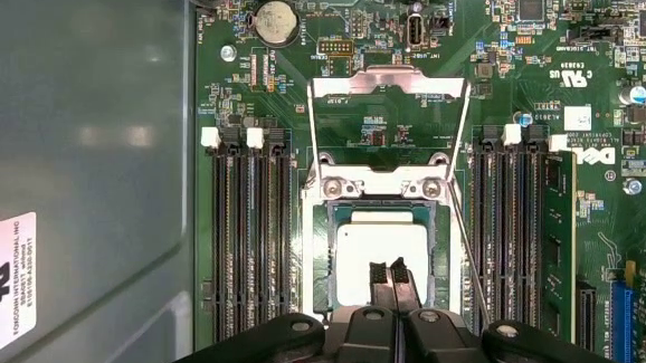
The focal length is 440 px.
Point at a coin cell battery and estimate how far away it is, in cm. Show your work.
Pixel: (274, 19)
Edge pixels: (261, 6), (292, 41)
Size in the image = sqrt((292 - 261)^2 + (41 - 6)^2) = 47 px
Actual size: about 2.2 cm
Distance = focal length * actual size / size in the image = 440 * 2.2 / 47 = 20.6 cm
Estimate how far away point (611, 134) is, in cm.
21.1
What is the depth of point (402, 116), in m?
0.212
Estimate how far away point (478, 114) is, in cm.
21.2
